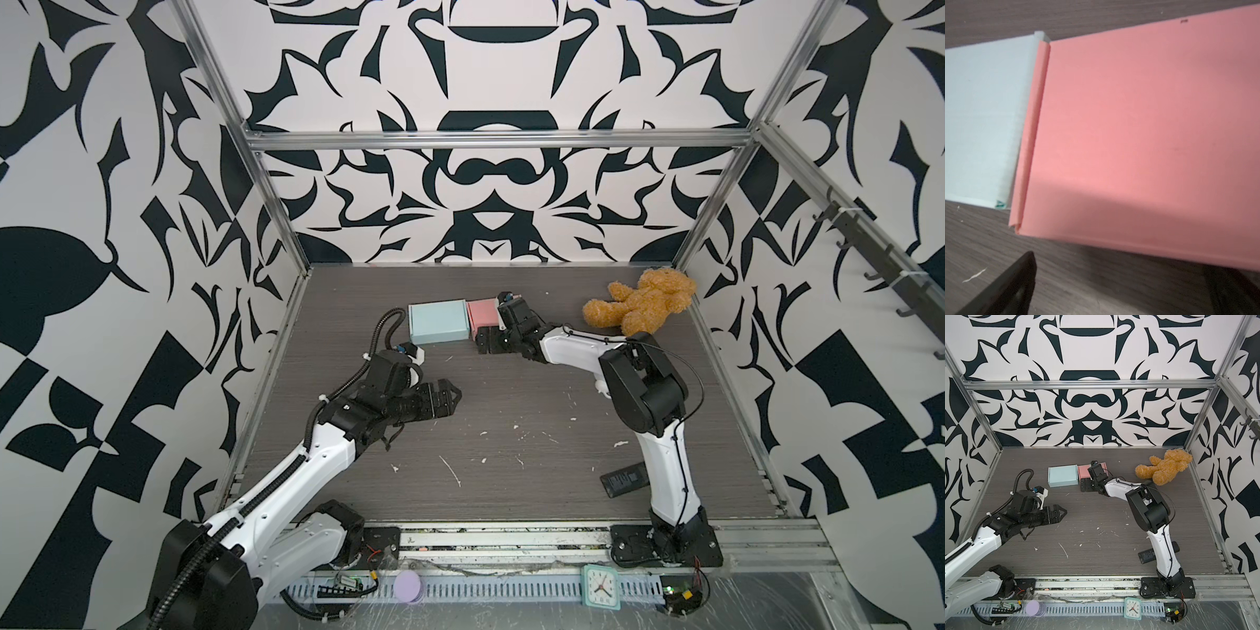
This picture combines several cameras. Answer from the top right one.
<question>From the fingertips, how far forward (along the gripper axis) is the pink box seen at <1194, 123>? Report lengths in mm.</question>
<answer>15 mm</answer>
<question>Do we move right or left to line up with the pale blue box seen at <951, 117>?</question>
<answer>left</answer>
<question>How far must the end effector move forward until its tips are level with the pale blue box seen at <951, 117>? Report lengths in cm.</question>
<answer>5.7 cm</answer>
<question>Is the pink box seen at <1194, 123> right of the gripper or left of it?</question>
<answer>right</answer>
